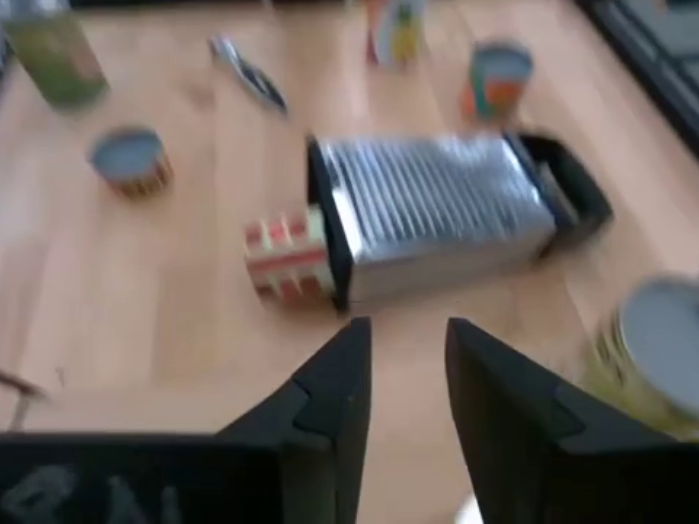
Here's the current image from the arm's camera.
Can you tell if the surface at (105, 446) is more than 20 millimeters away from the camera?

yes

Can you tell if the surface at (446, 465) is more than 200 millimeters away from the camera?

yes

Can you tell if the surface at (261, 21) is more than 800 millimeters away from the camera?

no

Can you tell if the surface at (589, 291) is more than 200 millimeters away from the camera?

yes

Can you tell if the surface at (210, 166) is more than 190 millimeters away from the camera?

yes

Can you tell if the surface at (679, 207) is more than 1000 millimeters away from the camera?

no

